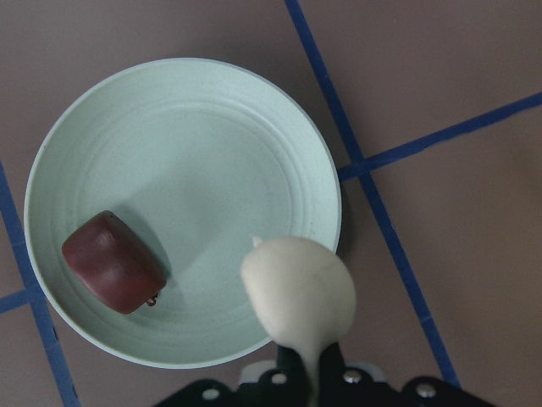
[request] Say the depth of the bun at (298, 297).
[reply] 0.142m
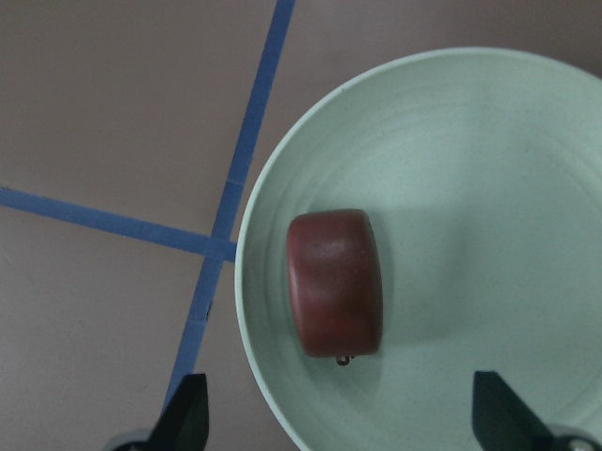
[request] Say the depth of the dark reddish-brown bun at (337, 282).
[reply] 0.169m
